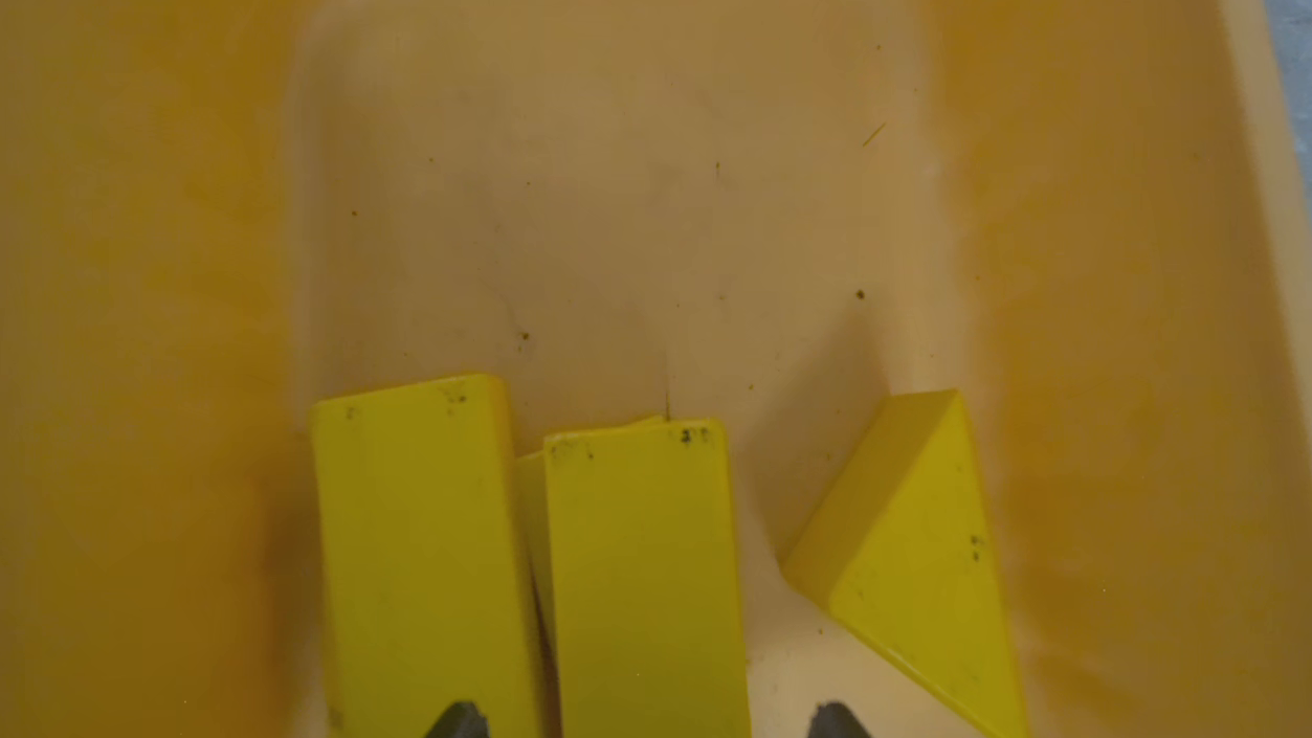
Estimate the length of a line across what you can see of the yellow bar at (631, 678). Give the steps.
Actual size: about 2.6 cm
Endpoints: (558, 684), (745, 669)
Size in the image = sqrt((745 - 558)^2 + (684 - 669)^2) = 188 px
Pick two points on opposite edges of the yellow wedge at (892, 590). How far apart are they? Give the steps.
Actual size: about 3.1 cm
Endpoints: (818, 605), (998, 571)
Size in the image = sqrt((998 - 818)^2 + (605 - 571)^2) = 183 px
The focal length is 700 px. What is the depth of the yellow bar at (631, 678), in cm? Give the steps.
Distance = focal length * actual size / size in the image = 700 * 2.6 / 188 = 9.7 cm
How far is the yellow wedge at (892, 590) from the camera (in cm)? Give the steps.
Distance = focal length * actual size / size in the image = 700 * 3.1 / 183 = 11.9 cm
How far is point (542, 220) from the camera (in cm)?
13.5
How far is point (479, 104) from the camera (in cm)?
13.7
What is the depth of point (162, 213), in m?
0.111
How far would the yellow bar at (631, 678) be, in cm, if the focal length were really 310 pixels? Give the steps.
Distance = focal length * actual size / size in the image = 310 * 2.6 / 188 = 4.3 cm
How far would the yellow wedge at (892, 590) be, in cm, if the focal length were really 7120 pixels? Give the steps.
Distance = focal length * actual size / size in the image = 7120 * 3.1 / 183 = 120.6 cm
